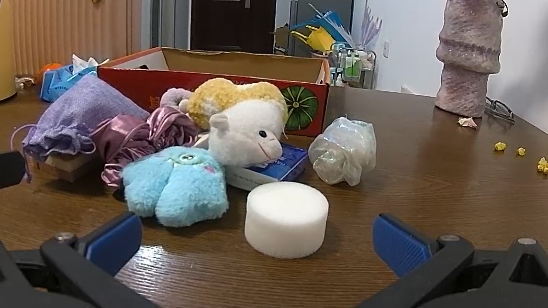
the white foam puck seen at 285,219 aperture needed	5.6 cm
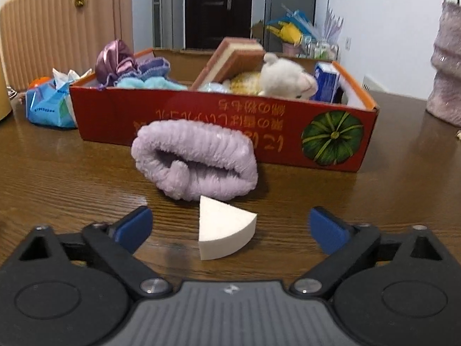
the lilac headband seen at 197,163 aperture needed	6.5 cm
